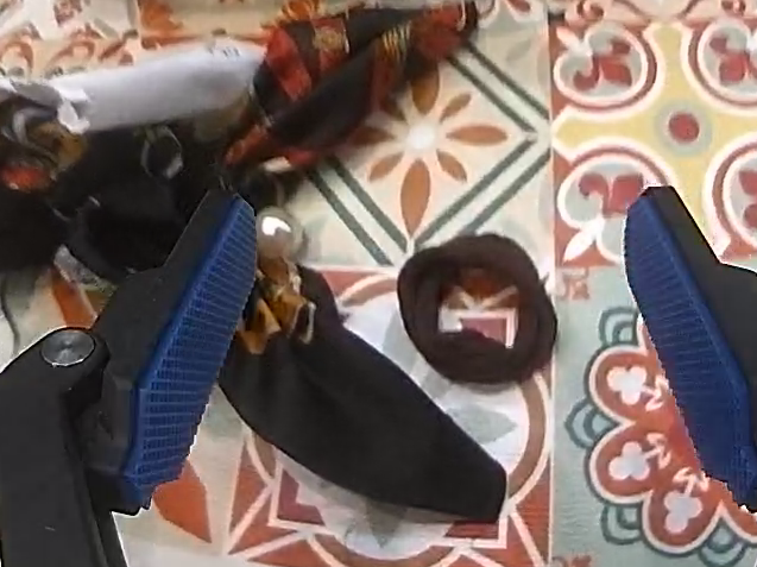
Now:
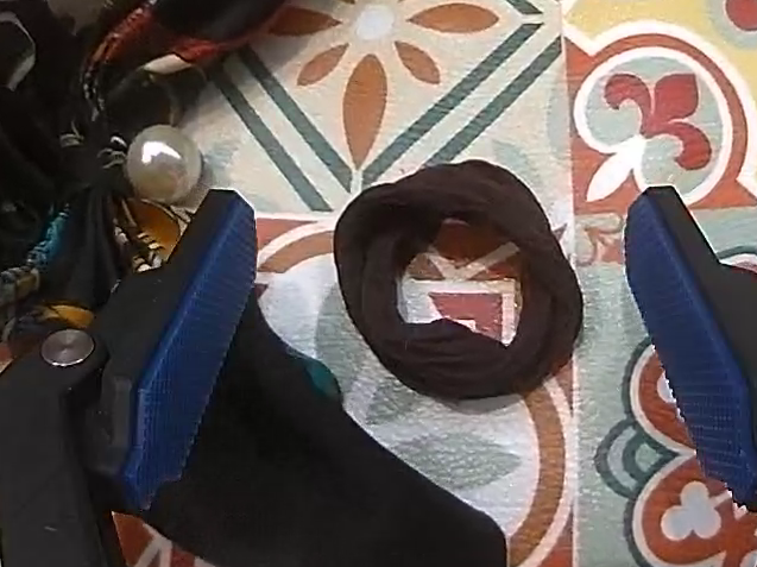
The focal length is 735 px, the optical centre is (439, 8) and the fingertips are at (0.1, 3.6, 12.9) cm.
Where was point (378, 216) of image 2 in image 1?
[425, 268]
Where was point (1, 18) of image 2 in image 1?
[162, 132]
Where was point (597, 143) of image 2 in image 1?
[571, 221]
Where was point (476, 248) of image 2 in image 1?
[490, 289]
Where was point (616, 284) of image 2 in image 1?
[584, 311]
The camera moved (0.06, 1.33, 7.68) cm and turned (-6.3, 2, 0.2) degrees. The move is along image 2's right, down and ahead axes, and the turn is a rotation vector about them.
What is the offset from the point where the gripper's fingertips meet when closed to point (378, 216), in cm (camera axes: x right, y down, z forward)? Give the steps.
Match in image 1: (425, 268)
Lens distortion: too large to triangulate
Depth by eye ≈ 13.7 cm
Right of the camera = (x - centre x) * depth / focal length = (378 - 439) * 13.7 / 735 = -1.1 cm
Down from the camera = (y - centre y) * depth / focal length = (216 - 8) * 13.7 / 735 = 3.9 cm
Offset = (right, down, depth) - fingertips = (-1.1, 3.9, 13.7) - (0.1, 3.6, 12.9) = (-1.2, 0.3, 0.8) cm
Between the fingers? maybe
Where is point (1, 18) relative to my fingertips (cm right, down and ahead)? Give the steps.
Match in image 1: (162, 132)
Lens distortion: too large to triangulate
Depth by eye ≈ 13.8 cm
Right of the camera ≈ -9.4 cm
Down from the camera ≈ 0.2 cm
Offset = (right, down, depth) - fingertips = (-9.4, 0.2, 13.8) - (0.1, 3.6, 12.9) = (-9.5, -3.4, 0.9) cm
Between the fingers? no
